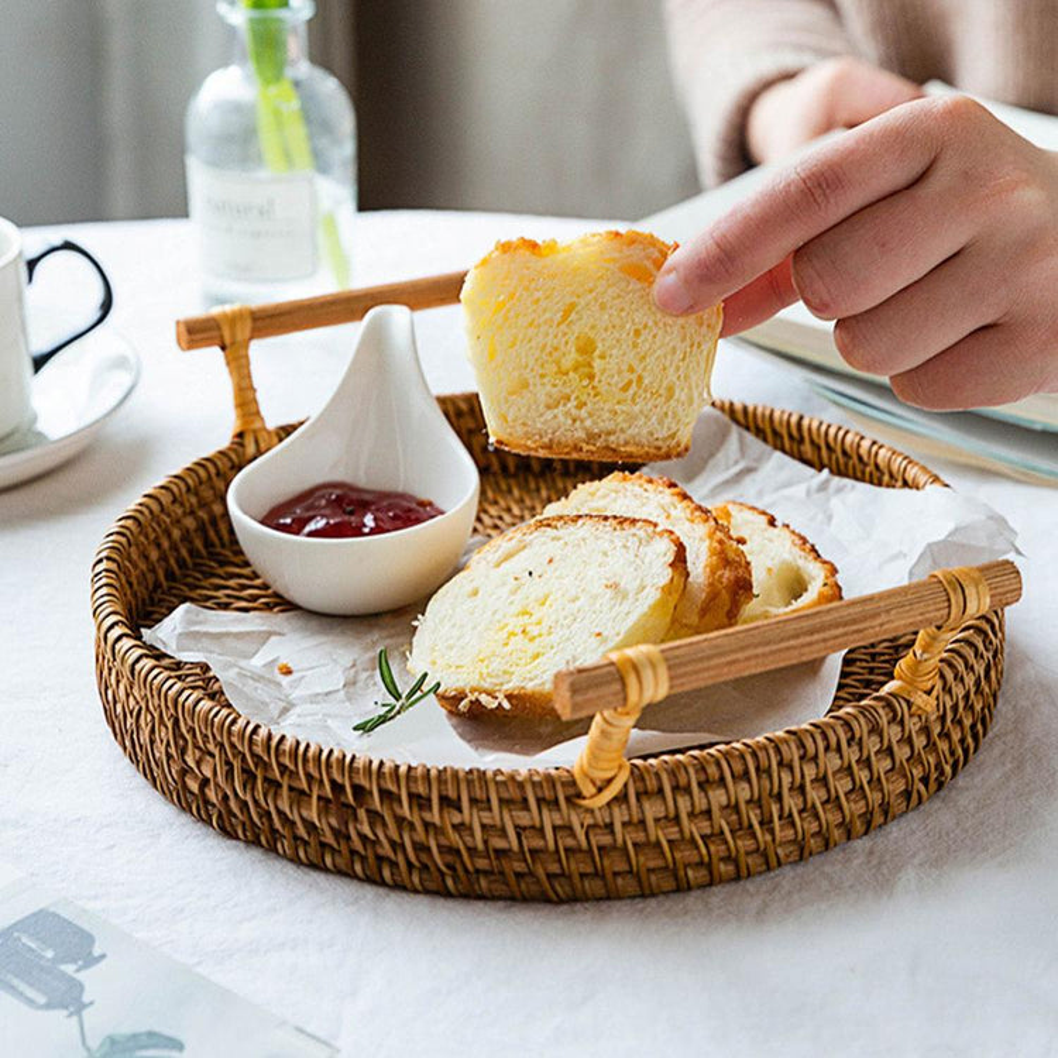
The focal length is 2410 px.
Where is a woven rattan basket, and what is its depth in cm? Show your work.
Position in the image: (522, 804)
Edges: (99, 684), (967, 755)
Span in the image = sqrt((967 - 99)^2 + (755 - 684)^2) = 871 px
Physical span ≈ 19.3 cm
Depth = focal length * physical span / span in the image = 2410 * 19.3 / 871 = 53.4 cm
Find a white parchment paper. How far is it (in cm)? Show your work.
Position in the image: (682, 721)
Edges: (237, 707), (1013, 531)
Span in the image = sqrt((1013 - 237)^2 + (707 - 531)^2) = 796 px
Physical span ≈ 20.4 cm
Depth = focal length * physical span / span in the image = 2410 * 20.4 / 796 = 61.8 cm
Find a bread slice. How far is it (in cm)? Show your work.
Position in the image: (545, 610)
Edges: (415, 672), (677, 542)
Span in the image = sqrt((677 - 415)^2 + (672 - 542)^2) = 292 px
Physical span ≈ 7.2 cm
Depth = focal length * physical span / span in the image = 2410 * 7.2 / 292 = 59.4 cm
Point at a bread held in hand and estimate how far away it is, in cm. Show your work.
Position in the image: (584, 350)
Edges: (469, 274), (694, 418)
Span in the image = sqrt((694 - 469)^2 + (418 - 274)^2) = 267 px
Physical span ≈ 6.7 cm
Depth = focal length * physical span / span in the image = 2410 * 6.7 / 267 = 60.5 cm
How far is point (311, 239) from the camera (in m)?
0.806
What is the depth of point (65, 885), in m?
0.526
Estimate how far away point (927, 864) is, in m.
0.535
